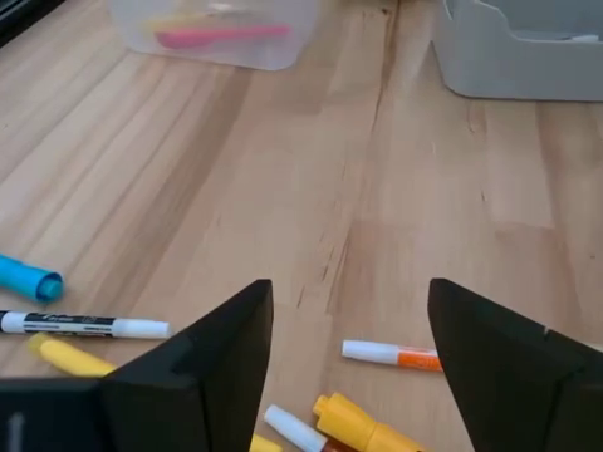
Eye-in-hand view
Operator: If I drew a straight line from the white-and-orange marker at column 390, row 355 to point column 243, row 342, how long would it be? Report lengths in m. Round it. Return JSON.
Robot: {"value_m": 0.15}
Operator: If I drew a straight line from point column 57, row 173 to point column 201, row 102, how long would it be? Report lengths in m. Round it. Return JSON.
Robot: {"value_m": 0.13}
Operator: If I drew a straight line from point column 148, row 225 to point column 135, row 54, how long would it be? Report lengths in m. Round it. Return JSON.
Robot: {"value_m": 0.23}
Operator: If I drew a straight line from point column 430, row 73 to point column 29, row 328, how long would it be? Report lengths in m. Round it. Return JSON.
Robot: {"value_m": 0.37}
